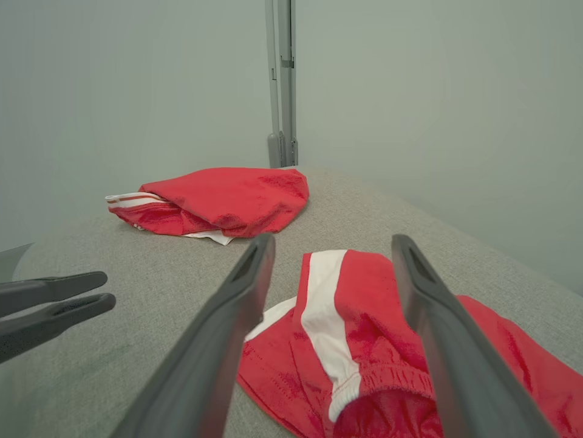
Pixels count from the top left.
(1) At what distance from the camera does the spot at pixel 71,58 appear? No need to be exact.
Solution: Around 711 millimeters.
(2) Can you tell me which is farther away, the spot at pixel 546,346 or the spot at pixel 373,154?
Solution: The spot at pixel 373,154.
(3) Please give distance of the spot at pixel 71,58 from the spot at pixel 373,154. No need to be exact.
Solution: Around 749 millimeters.
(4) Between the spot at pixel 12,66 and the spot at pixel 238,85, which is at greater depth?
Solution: The spot at pixel 238,85.
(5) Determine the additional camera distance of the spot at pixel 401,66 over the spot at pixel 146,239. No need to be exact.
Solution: Around 277 millimeters.
